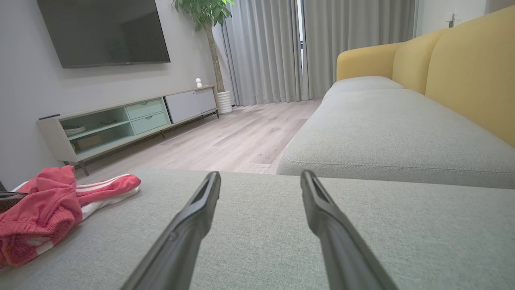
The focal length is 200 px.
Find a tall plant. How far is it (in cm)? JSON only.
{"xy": [208, 11], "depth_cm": 275.5}
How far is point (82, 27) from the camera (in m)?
1.666
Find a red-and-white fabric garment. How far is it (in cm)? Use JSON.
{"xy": [59, 202], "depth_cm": 26.9}
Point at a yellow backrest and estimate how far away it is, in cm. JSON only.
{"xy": [471, 73], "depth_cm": 66.8}
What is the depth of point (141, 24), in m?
2.143
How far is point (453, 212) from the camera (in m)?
0.227
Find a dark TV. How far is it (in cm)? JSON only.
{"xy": [106, 31], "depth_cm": 184.0}
